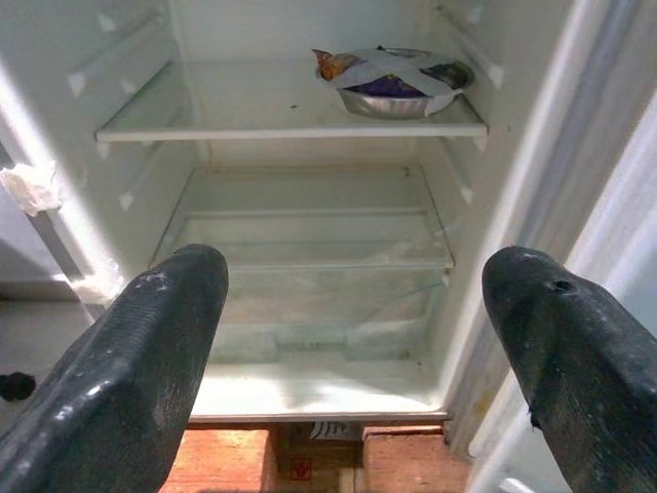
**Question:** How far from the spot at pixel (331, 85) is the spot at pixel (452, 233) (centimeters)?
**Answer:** That's roughly 23.3 centimeters.

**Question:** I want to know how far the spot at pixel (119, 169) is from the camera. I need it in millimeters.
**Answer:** Approximately 439 millimeters.

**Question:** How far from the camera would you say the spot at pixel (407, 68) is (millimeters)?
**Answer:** Roughly 429 millimeters.

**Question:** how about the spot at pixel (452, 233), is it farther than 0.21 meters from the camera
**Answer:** Yep

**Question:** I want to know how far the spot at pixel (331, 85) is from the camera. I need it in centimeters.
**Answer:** Close to 41.0 centimeters.

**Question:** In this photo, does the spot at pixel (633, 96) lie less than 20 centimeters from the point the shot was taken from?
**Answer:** Nope

